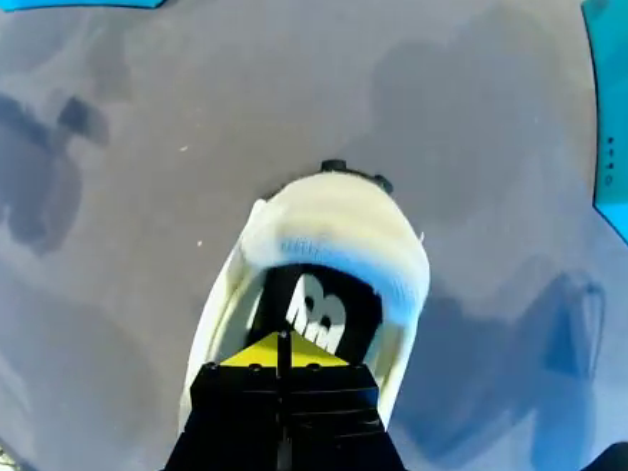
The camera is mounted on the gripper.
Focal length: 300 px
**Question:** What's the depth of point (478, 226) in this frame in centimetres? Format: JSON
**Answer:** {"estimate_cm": 17.8}

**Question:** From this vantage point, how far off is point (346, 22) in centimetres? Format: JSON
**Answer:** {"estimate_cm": 17.2}

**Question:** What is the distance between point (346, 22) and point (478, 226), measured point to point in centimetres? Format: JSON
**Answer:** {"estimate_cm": 16.6}

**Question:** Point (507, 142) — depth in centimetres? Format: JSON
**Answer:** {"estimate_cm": 17.8}

